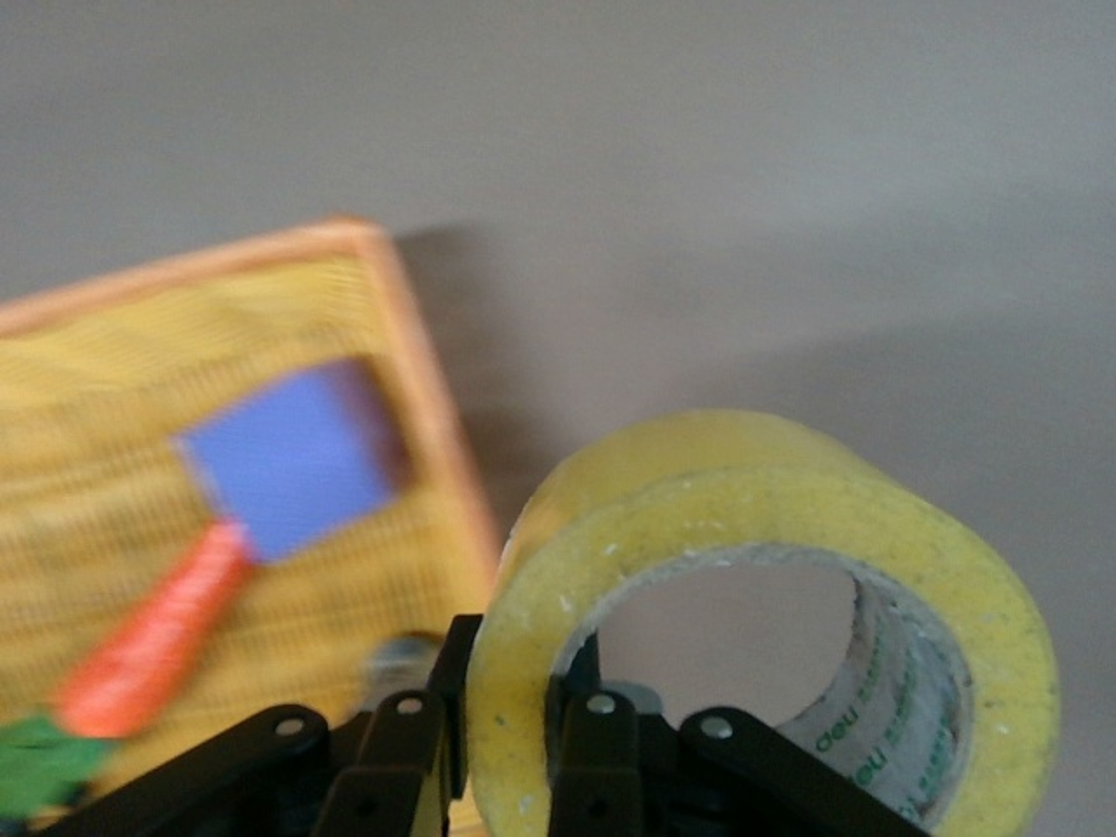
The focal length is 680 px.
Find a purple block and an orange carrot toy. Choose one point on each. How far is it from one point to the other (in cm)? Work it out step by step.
Purple block: at (286, 457), depth ≈ 26.2 cm
Orange carrot toy: at (157, 635), depth ≈ 30.7 cm
Gap in the image plane ≈ 11.5 cm
Depth gap = 30.7 - 26.2 = 4.5 cm
Straight-line distance = √(gap in the image plane² + depth gap²) = √(11.5² + 4.5²) = 12.3 cm
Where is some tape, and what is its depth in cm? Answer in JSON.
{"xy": [768, 504], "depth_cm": 11.7}
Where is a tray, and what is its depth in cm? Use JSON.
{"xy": [107, 400], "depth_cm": 31.8}
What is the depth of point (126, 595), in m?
0.339
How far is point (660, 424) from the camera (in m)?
0.153
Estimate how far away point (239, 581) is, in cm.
32.3
